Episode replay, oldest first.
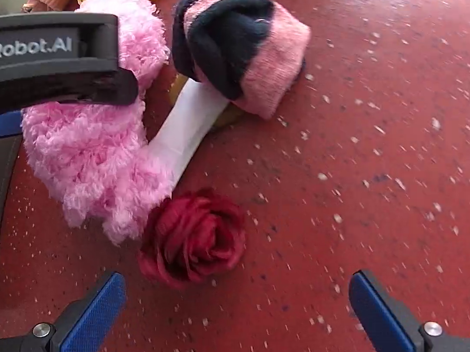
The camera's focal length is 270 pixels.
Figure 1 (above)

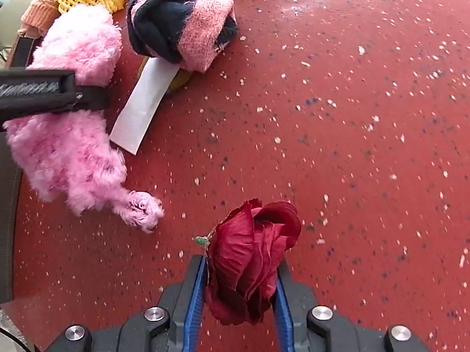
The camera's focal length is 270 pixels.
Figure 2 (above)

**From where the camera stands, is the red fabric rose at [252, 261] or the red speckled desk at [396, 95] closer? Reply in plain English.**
In the depth comparison of the red fabric rose at [252, 261] and the red speckled desk at [396, 95], the closer one is the red fabric rose.

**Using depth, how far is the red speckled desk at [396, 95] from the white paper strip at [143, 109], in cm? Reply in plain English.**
A straight line from the red speckled desk at [396, 95] to the white paper strip at [143, 109] would be 17.1 centimeters long.

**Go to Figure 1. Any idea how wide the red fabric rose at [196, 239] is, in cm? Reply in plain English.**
The red fabric rose at [196, 239] has a width of 5.3 centimeters.

